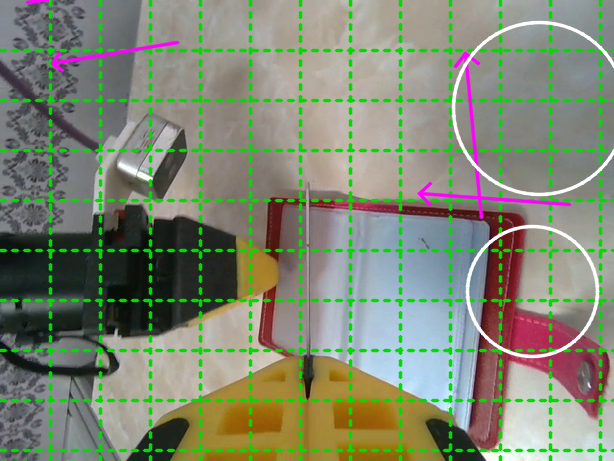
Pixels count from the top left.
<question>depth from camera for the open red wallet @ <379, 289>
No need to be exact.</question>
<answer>About 195 mm.</answer>
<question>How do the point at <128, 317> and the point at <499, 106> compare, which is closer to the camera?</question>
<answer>The closer one is the point at <499, 106>.</answer>
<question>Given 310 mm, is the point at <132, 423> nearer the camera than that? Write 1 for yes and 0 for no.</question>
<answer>0</answer>
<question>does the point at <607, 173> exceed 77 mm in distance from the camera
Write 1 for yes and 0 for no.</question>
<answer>1</answer>
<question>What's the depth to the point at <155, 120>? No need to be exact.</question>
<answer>About 227 mm from the camera.</answer>
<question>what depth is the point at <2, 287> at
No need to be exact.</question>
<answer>Approximately 182 mm.</answer>
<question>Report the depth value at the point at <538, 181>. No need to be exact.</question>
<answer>Around 154 mm.</answer>
